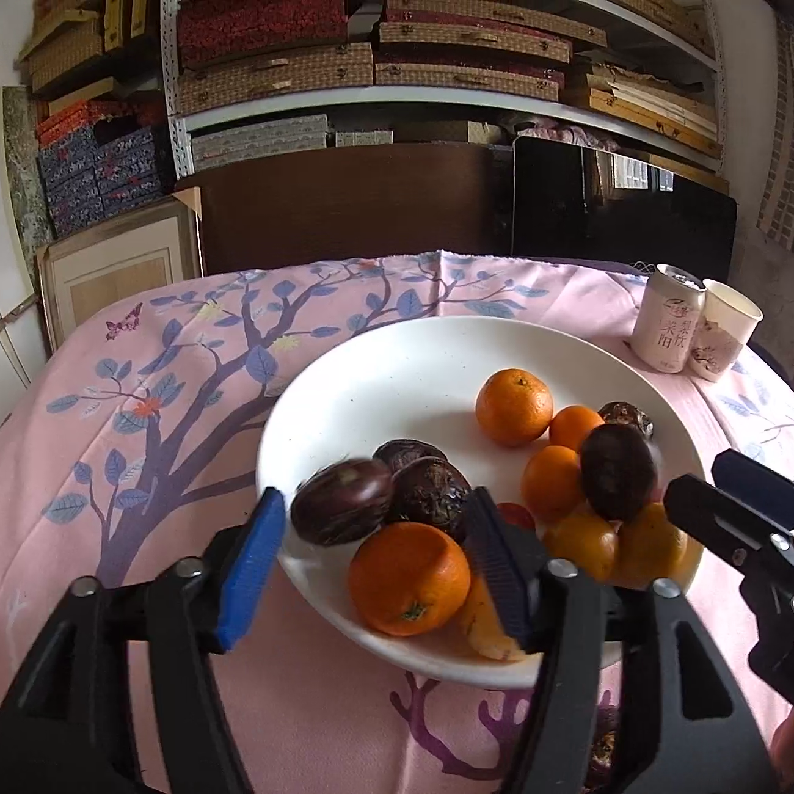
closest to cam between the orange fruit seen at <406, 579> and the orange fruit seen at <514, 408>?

The orange fruit seen at <406, 579> is nearer the lens.

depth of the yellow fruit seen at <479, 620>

About 11.3 centimetres.

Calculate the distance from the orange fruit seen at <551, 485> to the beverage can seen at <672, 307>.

That's roughly 22.3 centimetres.

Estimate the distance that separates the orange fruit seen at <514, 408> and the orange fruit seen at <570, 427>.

Estimated: 3.4 centimetres.

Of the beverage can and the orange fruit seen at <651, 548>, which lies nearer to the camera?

That would be the orange fruit.

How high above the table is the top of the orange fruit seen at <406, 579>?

It reaches 5.3 centimetres.

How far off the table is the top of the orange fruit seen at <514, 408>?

It reaches 4.3 centimetres.

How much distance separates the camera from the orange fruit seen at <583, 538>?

I'd say 12.8 centimetres.

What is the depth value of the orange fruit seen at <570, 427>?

18.6 centimetres.

